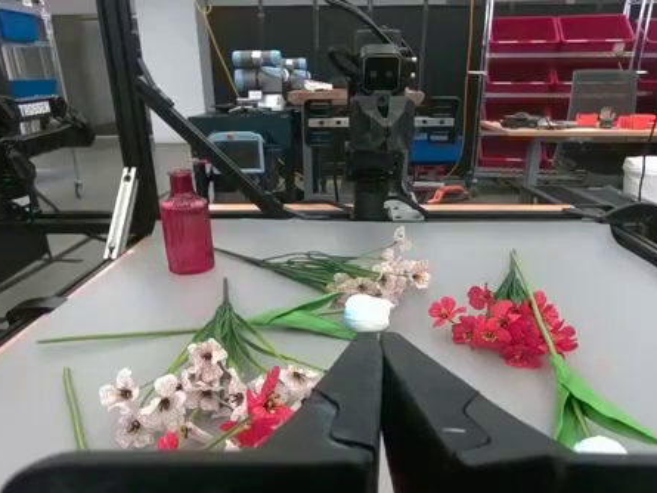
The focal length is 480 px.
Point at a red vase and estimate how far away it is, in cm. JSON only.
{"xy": [183, 208], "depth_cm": 57.8}
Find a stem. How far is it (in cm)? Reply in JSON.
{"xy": [70, 384], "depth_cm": 38.6}
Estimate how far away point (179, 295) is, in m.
0.544
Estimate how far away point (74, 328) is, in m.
0.475
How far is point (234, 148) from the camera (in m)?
2.640
